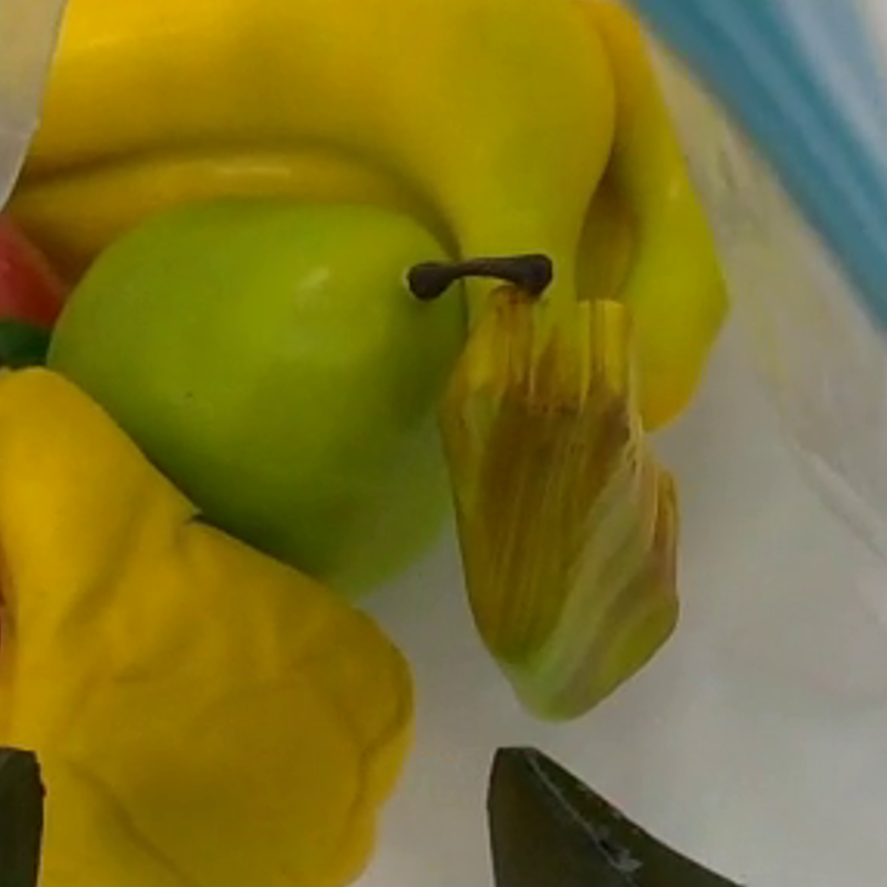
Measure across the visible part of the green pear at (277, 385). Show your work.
Physical size ≈ 5.3 cm
Endpoints: (180, 486), (429, 231)
Apparent size = √((429 − 180)² + (486 − 231)²) = 356 px
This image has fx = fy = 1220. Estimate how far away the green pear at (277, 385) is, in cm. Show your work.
Depth = focal length × physical size ÷ apparent size = 1220 × 5.3 ÷ 356 = 18.2 cm
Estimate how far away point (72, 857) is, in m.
0.17
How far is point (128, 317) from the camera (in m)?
0.19
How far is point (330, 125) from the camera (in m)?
0.19
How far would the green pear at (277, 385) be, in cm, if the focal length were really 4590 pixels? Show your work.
Depth = focal length × physical size ÷ apparent size = 4590 × 5.3 ÷ 356 = 68.3 cm
